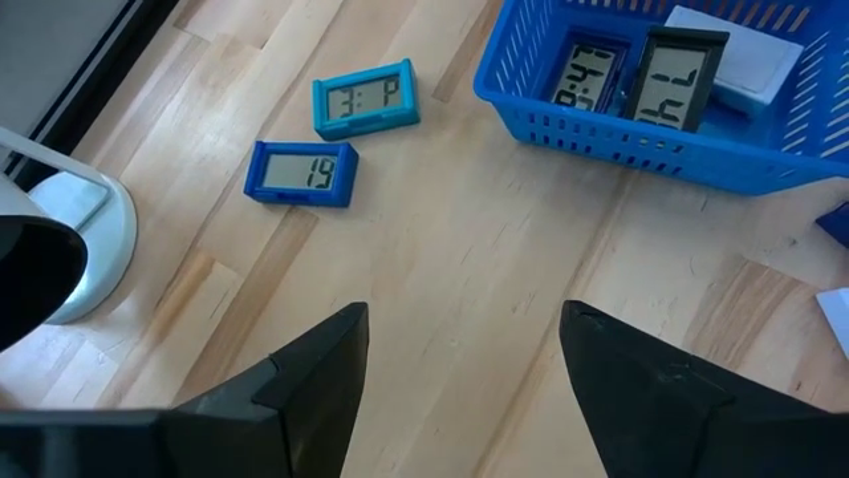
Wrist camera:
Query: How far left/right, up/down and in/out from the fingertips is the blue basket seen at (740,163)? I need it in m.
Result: Right 0.114 metres / up 0.027 metres / forward 0.074 metres
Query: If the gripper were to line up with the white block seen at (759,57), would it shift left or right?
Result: Right
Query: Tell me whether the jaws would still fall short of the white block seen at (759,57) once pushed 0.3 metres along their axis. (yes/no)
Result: No
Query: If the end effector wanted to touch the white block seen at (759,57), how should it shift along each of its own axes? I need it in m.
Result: Right 0.150 metres / up 0.070 metres / forward 0.128 metres
